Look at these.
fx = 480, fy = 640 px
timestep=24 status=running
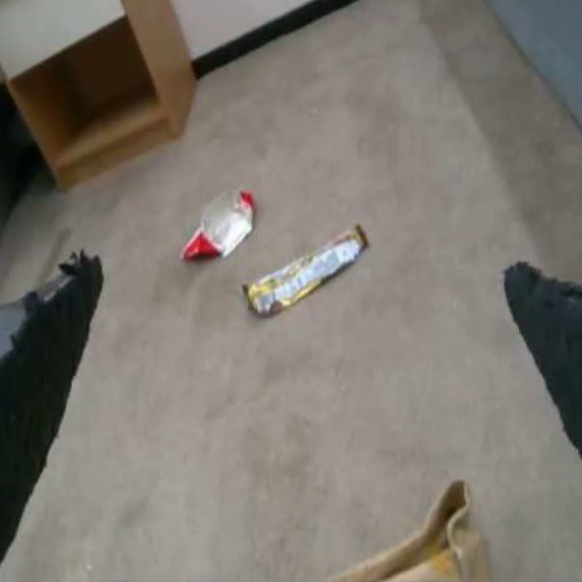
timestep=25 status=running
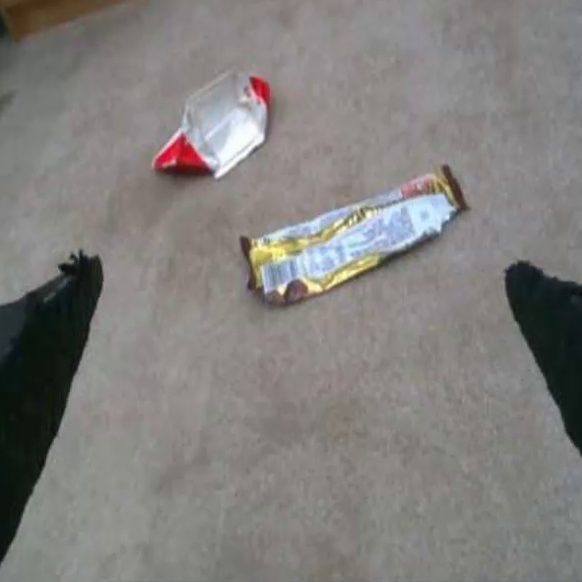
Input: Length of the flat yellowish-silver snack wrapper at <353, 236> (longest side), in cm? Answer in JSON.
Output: {"result_cm": 20.2}
